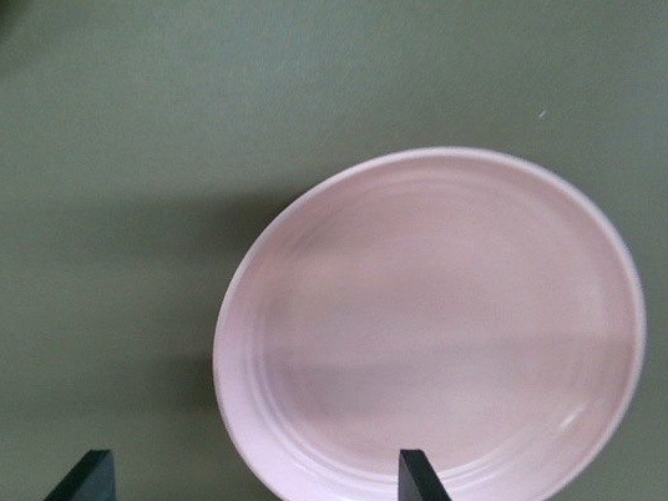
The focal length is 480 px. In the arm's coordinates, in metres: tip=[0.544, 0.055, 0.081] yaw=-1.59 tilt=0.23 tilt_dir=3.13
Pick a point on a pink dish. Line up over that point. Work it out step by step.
Pink dish: at (430, 342)
Where the gripper would land: (266, 354)
Gap right in the picture ≈ 0.083 m
Gap up in the picture ≈ 0.002 m
Picture right, in the arm's axes = (cos(yaw), sin(yaw)) = (cos(-1.59), sin(-1.59)) = (-0.019, -1.000)
Picture up, in the arm's axes = (-sin(yaw), cos(yaw)) = (1.000, -0.019)
Move = gap right × picture right + gap up × picture up = 0.083 × (-0.019, -1.000) + 0.002 × (1.000, -0.019) = (0.000, -0.083) m
Goal = tip + move = (0.544, 0.055) + (0.000, -0.083) = (0.544, -0.028) m
Length of the move = √(0.000² + (-0.083)²) = 0.083 m
Lined up already (within 0.02 m)? 0.083 ≥ 0.02, so no
